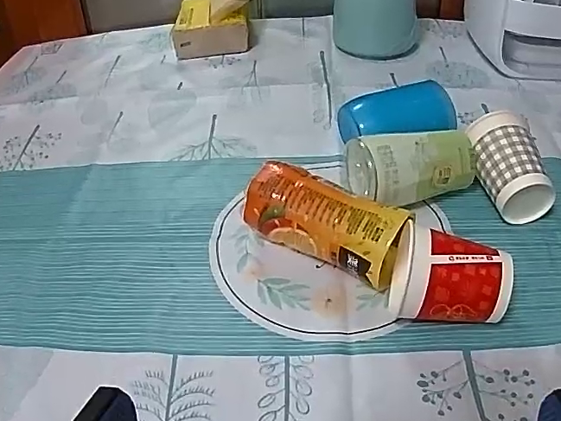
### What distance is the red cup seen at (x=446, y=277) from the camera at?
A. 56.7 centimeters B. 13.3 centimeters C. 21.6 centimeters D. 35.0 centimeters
D

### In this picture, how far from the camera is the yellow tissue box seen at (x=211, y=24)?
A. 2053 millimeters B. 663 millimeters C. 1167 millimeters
B

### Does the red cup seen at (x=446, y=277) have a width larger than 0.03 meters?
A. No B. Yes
B

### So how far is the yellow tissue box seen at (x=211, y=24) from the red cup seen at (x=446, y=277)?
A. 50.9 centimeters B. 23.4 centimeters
A

